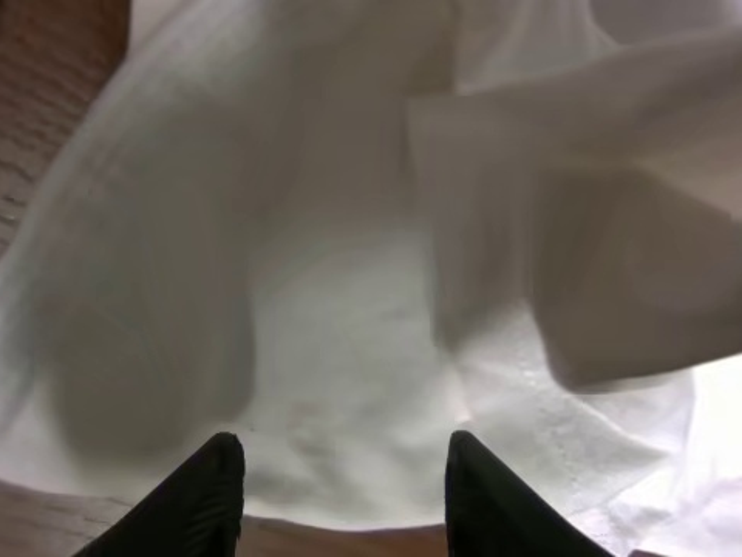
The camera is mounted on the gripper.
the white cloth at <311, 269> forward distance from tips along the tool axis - 3.0cm
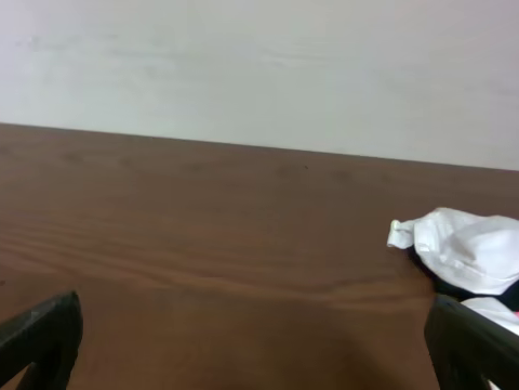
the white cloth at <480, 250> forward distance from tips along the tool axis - 18.0cm
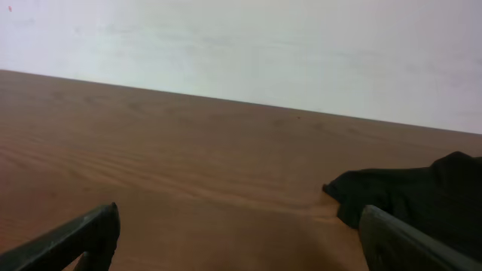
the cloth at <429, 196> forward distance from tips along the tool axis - 20.0cm
